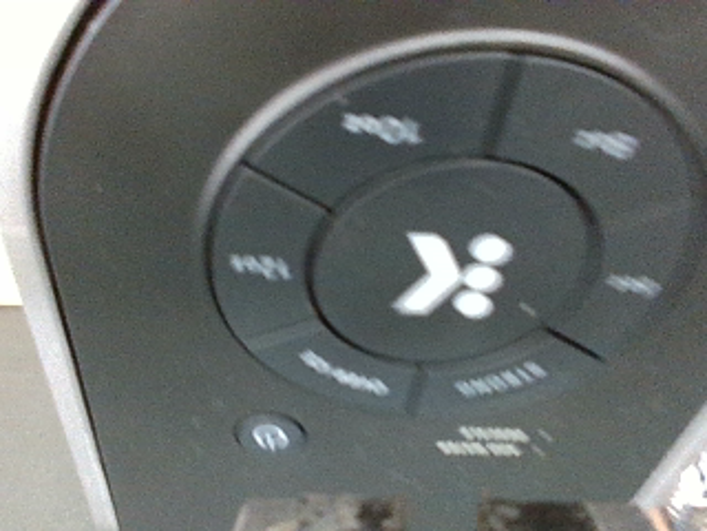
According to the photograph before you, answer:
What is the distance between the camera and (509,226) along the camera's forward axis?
0.289 ft

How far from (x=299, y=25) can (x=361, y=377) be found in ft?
0.19

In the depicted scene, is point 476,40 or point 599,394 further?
point 599,394

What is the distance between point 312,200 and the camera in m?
0.08

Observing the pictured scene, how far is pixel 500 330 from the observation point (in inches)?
4.02

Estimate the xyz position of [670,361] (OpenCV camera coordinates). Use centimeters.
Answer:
(5.0, 1.6, 11.1)

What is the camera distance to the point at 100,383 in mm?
109

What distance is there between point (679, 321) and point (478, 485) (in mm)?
54

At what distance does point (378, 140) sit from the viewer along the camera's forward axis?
0.257ft

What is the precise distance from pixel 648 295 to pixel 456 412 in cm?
3.8

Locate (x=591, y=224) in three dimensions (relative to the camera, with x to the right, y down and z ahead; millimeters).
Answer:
(30, -5, 89)

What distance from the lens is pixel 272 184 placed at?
82 mm

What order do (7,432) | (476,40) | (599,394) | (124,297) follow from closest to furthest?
(476,40) → (124,297) → (599,394) → (7,432)

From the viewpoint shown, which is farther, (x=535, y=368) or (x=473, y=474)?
(x=473, y=474)

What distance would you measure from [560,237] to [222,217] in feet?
0.14

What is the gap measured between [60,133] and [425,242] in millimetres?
46

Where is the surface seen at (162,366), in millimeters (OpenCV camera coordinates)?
(-32, 16, 106)

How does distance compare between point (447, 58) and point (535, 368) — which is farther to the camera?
point (535, 368)

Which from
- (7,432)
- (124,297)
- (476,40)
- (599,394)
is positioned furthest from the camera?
(7,432)

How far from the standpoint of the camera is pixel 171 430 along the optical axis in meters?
0.12

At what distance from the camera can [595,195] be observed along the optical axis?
0.280 feet

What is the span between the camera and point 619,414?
12.0cm

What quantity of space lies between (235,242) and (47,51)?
3.0 cm
